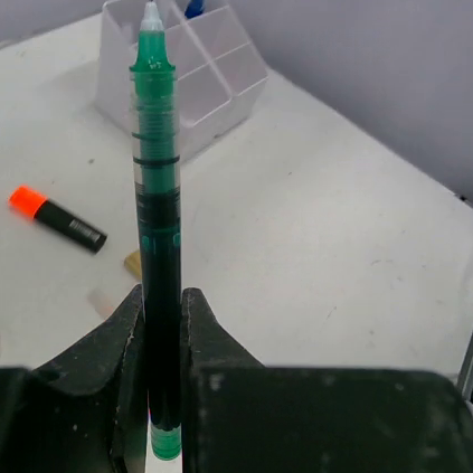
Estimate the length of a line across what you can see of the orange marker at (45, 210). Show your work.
Actual size ≈ 10.5 cm
Edge pixels: (13, 193), (103, 242)
Size in pixels = √((103 − 13)² + (242 − 193)²) = 102 px
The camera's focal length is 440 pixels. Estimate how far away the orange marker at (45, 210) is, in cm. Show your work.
Distance = focal length × actual size / size in pixels = 440 × 10.5 / 102 = 45.3 cm
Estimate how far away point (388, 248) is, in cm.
57.6
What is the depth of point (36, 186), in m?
0.48
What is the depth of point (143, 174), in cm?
9.1
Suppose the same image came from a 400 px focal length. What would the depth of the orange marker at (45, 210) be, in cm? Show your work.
Distance = focal length × actual size / size in pixels = 400 × 10.5 / 102 = 41.2 cm
